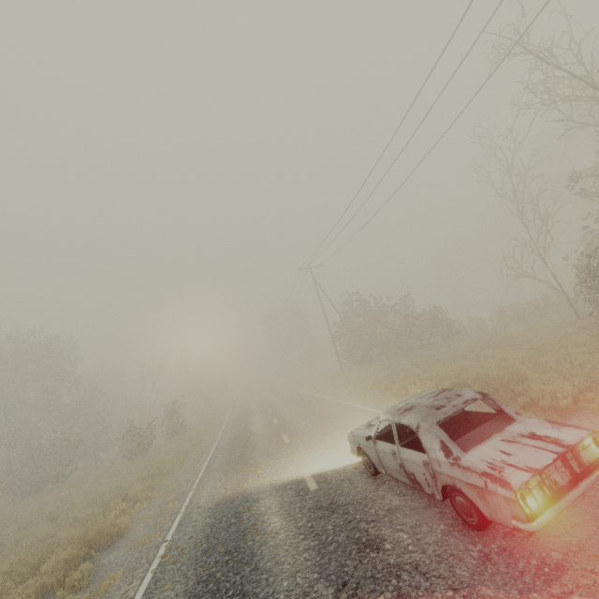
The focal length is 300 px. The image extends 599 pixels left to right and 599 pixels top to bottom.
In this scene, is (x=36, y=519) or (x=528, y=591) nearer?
(x=528, y=591)

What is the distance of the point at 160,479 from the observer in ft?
47.1

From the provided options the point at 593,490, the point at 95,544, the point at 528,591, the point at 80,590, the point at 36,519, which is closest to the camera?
the point at 528,591

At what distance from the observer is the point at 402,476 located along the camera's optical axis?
16.8ft

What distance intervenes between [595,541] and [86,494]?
67.4ft

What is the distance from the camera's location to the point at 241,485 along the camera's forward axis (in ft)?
29.0

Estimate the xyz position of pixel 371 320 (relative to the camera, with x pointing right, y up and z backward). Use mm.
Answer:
(6436, -1893, -26922)

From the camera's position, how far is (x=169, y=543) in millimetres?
7012

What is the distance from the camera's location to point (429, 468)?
4.36 m

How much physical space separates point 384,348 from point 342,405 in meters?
13.5

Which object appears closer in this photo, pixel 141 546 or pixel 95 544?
pixel 141 546

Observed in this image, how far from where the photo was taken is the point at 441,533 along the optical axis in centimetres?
407

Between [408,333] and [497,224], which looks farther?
[497,224]

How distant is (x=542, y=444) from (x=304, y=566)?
12.1 feet

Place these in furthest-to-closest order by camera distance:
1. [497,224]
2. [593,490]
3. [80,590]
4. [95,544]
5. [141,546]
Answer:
[497,224] > [95,544] > [141,546] > [80,590] > [593,490]

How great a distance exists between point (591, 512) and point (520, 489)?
1.39 meters

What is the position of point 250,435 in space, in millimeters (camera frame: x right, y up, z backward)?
(-2565, -7108, -15633)

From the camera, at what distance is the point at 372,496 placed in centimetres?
560

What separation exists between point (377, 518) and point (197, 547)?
3.95m

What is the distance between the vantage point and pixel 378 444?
5.65 meters

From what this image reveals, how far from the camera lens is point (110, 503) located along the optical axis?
11.4 metres
